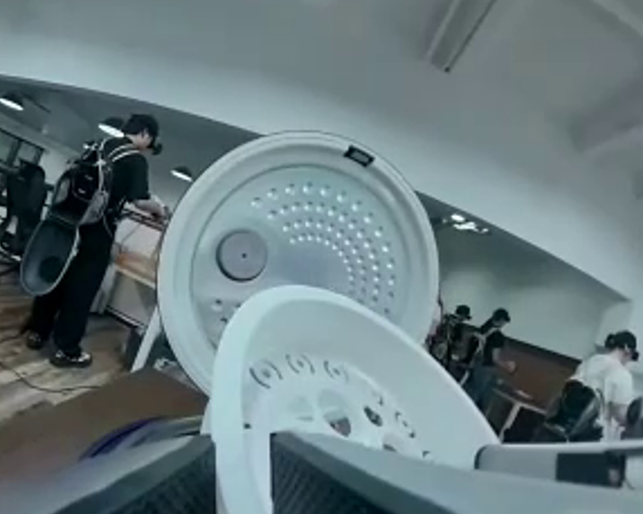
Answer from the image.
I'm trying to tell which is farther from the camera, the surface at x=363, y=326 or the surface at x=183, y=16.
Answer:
The surface at x=183, y=16.
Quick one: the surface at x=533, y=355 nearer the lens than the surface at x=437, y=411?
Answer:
No.
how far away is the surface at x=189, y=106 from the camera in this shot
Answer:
2.89 meters.
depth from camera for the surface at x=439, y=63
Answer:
2.98 meters.
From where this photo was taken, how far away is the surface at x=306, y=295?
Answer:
0.17 meters.
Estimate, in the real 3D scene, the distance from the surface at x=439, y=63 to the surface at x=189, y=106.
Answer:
2.37 meters.
